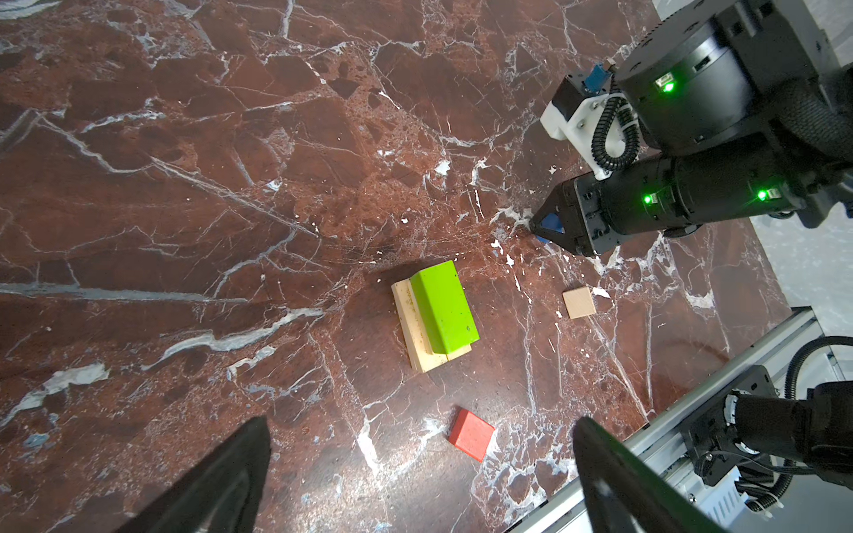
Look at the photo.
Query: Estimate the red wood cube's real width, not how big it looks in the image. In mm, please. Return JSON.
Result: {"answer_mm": 35}
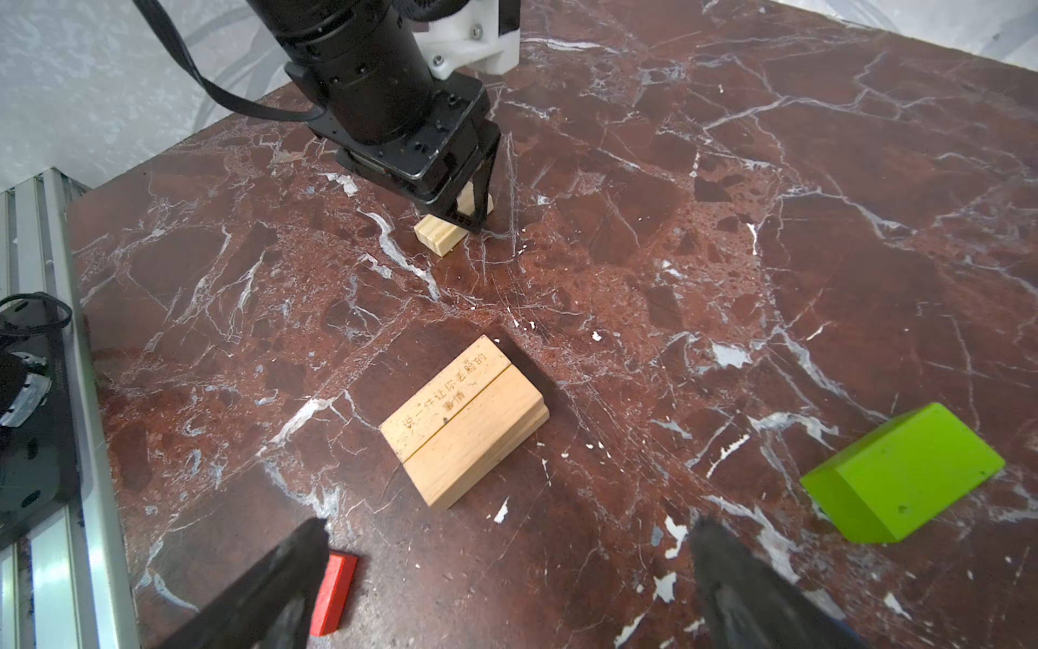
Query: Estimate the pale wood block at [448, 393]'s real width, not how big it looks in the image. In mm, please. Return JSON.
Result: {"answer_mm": 24}
